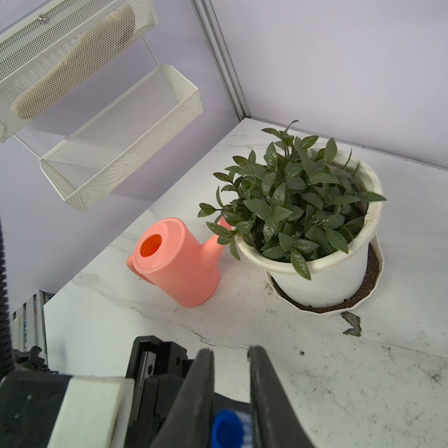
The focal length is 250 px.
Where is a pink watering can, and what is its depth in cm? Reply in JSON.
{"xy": [176, 263], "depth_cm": 35.8}
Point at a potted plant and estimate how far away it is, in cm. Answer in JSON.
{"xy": [303, 215], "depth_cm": 24.6}
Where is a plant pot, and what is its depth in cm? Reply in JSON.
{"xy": [333, 280], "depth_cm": 28.0}
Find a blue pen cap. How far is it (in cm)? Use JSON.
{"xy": [231, 434], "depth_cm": 9.0}
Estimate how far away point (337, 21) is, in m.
0.396
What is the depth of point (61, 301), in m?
0.590
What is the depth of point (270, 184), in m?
0.239
